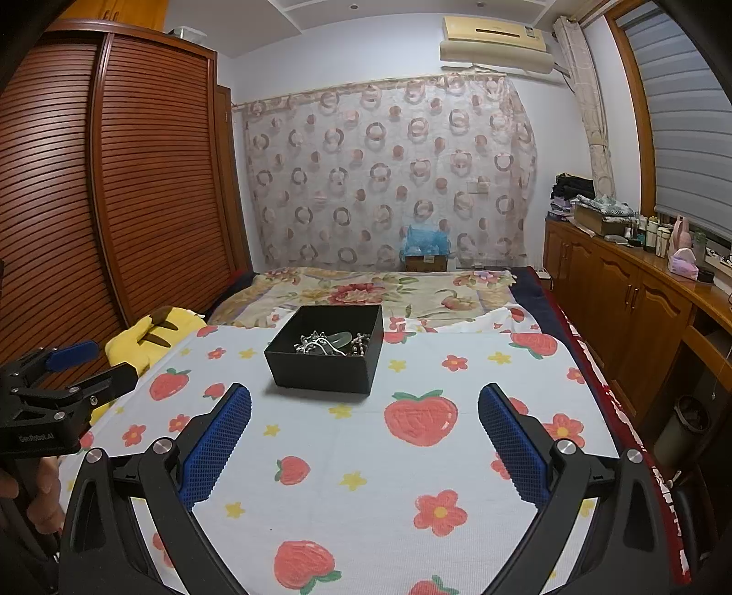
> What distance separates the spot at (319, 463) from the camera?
24.1 cm.
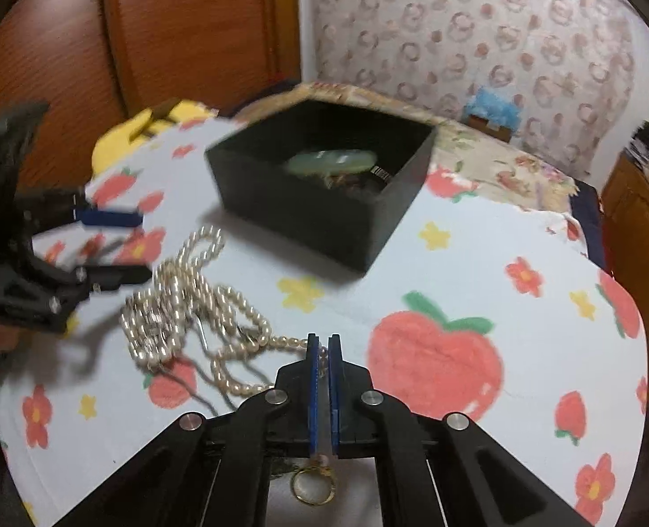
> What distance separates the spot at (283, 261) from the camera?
17.5 cm.
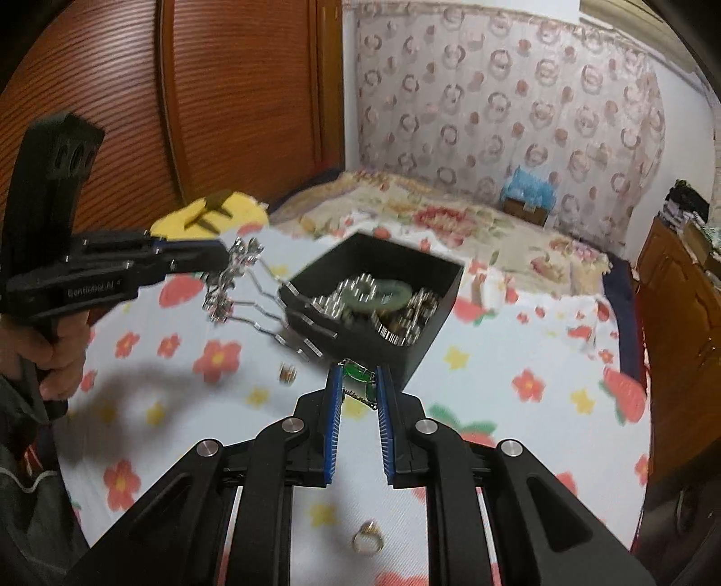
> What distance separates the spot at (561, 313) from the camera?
62.0 cm.
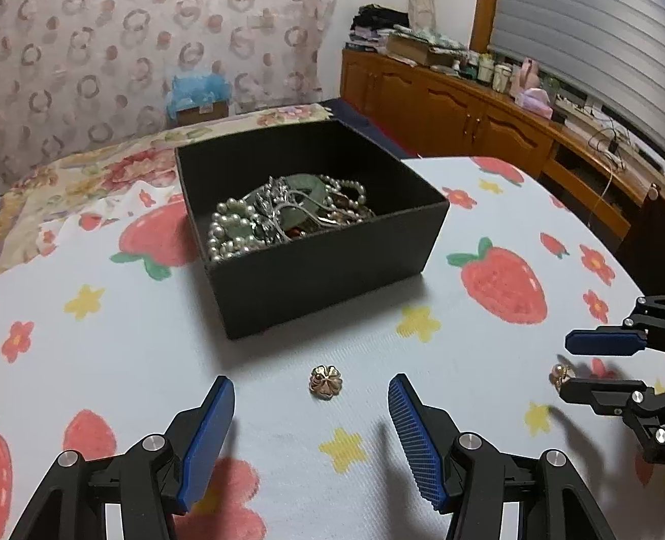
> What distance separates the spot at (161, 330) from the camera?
15.0 cm.
